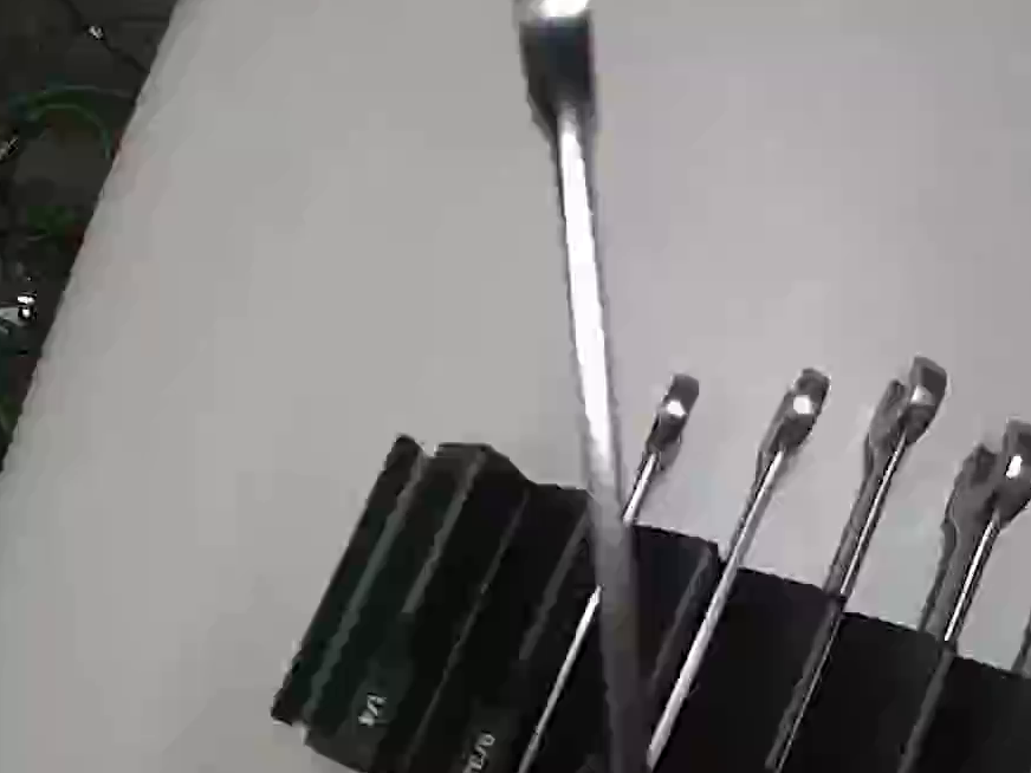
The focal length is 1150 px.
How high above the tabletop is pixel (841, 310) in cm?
0.0
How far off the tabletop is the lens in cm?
20.3
